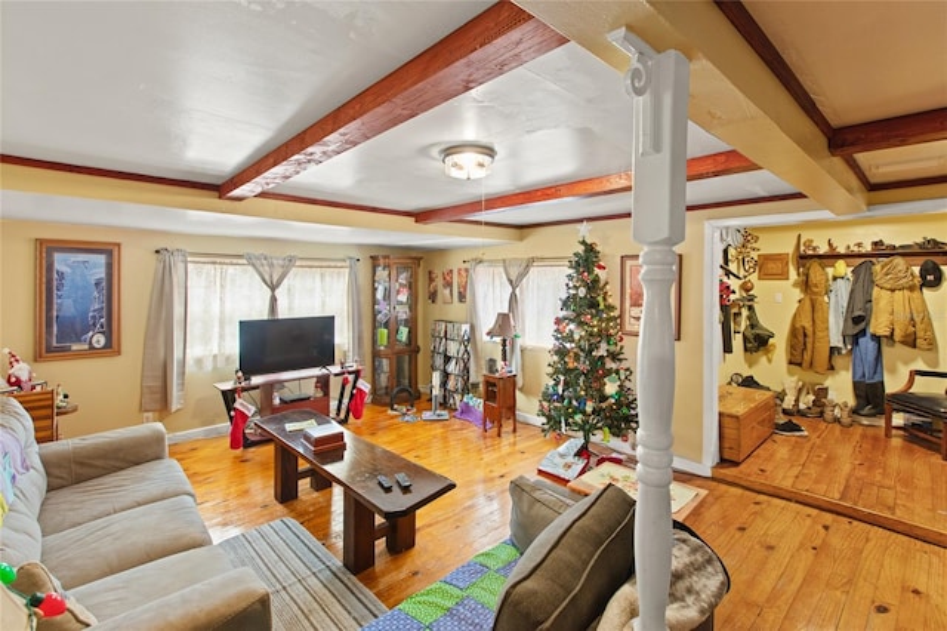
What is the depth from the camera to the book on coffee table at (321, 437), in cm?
300.2
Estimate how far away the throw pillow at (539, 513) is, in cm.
191.6
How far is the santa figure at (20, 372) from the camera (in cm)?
342.2
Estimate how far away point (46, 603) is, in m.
1.146
